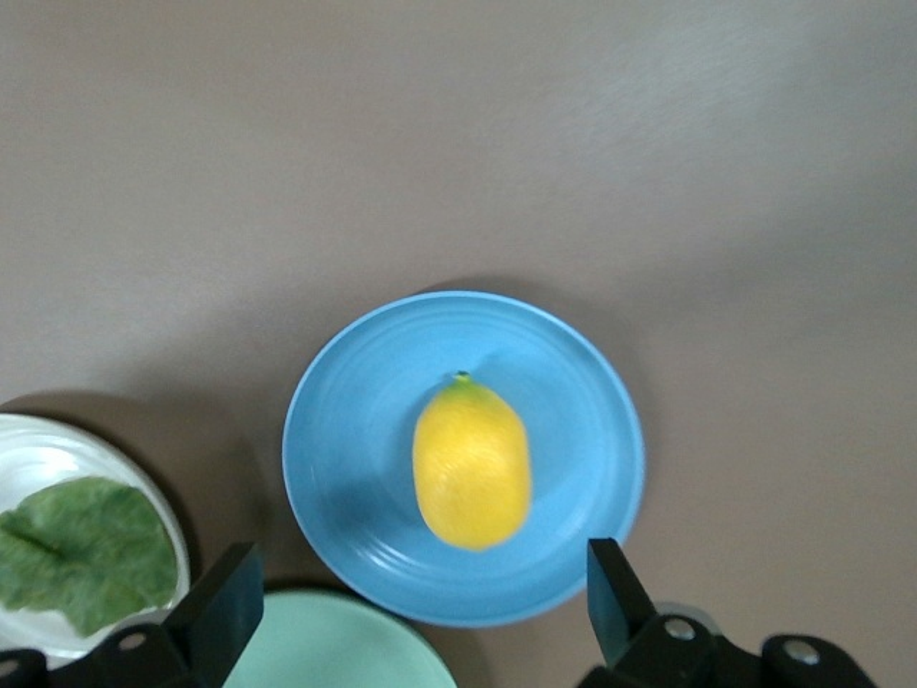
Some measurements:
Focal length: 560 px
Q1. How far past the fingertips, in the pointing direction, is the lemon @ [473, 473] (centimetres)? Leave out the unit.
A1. 9.7

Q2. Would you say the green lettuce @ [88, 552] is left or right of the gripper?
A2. left

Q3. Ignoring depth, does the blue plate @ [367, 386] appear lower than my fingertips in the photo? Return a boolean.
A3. false

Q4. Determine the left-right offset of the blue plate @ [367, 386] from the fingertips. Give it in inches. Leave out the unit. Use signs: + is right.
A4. -1.6

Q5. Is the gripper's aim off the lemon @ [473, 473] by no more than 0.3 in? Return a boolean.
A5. false

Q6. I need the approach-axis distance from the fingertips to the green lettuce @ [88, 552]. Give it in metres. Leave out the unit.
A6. 0.155

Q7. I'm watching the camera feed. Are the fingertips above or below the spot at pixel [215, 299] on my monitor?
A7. below

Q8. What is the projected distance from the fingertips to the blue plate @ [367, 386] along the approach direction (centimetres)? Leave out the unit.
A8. 15.2

